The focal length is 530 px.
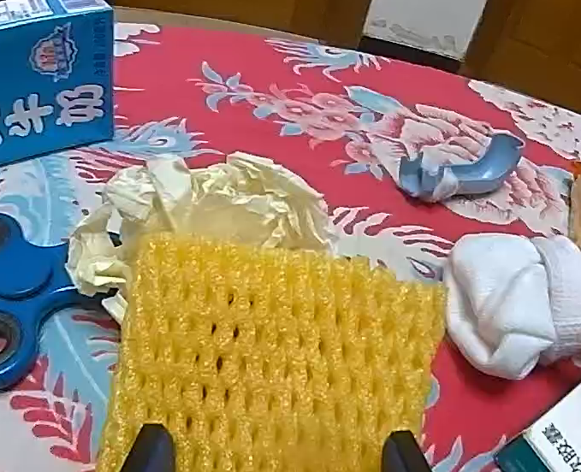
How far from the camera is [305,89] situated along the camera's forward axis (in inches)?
11.67

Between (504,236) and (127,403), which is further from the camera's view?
(504,236)

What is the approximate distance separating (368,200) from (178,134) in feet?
0.302

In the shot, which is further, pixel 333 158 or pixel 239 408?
pixel 333 158

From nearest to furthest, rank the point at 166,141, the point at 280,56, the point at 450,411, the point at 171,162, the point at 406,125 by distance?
1. the point at 171,162
2. the point at 450,411
3. the point at 166,141
4. the point at 406,125
5. the point at 280,56

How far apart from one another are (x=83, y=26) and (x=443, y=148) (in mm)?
192

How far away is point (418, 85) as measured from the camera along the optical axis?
33.6cm

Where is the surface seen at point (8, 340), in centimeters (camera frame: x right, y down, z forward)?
(-8.3, 2.9, 13.7)

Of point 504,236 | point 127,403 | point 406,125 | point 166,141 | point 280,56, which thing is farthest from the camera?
point 280,56

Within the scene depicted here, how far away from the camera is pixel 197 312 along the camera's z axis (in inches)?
4.73

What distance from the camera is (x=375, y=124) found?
0.923 feet

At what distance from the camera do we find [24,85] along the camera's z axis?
0.613 feet

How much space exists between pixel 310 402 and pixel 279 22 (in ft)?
6.086

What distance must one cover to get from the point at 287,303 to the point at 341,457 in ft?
0.129

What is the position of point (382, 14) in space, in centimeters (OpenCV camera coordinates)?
(29.4, -71.8, 157.1)

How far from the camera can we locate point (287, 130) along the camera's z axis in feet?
0.845

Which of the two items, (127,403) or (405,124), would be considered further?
(405,124)

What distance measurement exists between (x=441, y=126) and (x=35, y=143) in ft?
0.717

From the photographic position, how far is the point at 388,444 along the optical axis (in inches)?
4.30

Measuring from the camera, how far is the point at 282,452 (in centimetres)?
11.6

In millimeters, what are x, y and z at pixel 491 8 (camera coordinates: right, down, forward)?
(652, -763, 1532)

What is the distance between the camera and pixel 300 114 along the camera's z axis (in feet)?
0.897

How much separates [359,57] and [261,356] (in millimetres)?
281
